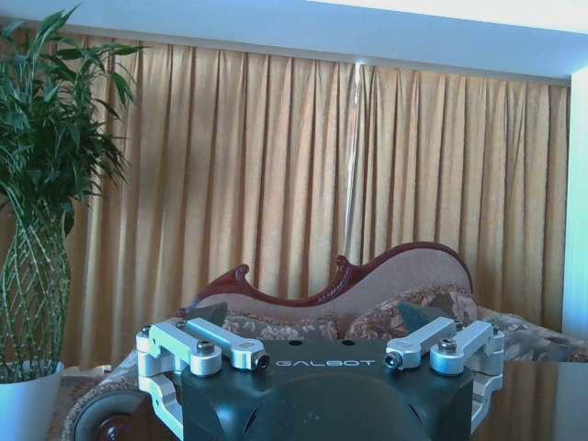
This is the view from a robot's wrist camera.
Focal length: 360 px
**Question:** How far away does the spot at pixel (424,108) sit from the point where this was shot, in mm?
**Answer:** 2764 mm

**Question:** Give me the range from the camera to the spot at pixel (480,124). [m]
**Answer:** 2.799 m

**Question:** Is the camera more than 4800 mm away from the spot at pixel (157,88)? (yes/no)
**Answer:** no

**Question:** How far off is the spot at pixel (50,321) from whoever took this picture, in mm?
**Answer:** 1807 mm

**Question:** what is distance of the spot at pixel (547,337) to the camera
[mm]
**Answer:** 1493 mm

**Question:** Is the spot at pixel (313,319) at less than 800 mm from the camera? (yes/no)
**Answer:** no

